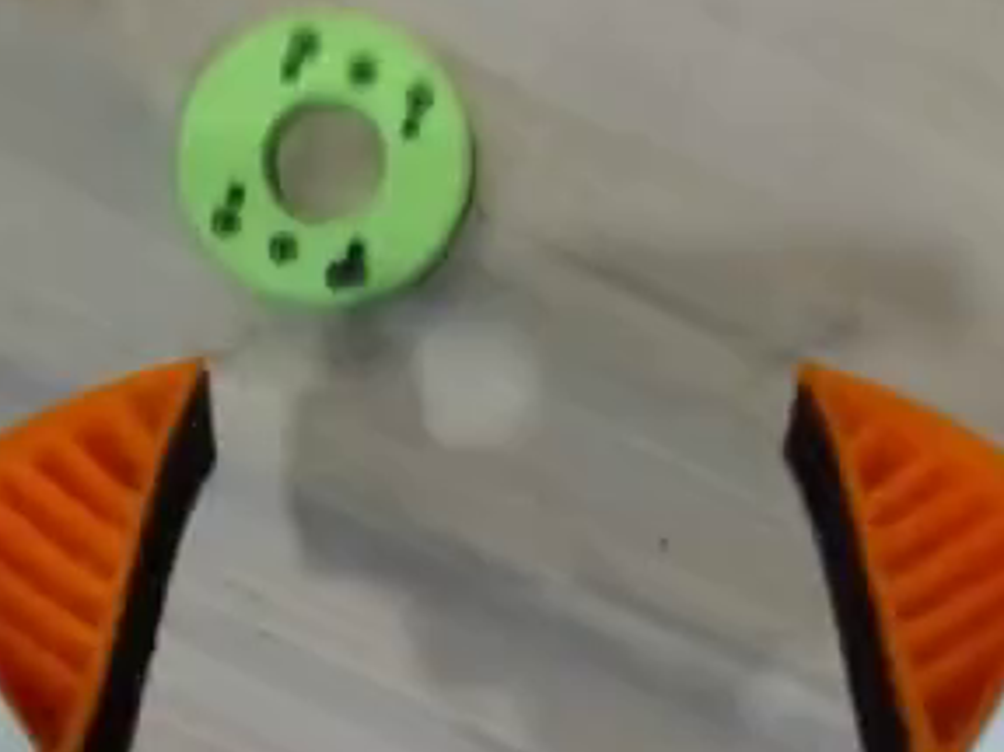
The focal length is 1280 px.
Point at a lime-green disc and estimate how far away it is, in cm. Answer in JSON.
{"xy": [320, 54], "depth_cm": 39.3}
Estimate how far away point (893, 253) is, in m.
0.413
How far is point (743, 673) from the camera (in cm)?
41.8
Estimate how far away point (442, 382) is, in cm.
41.1
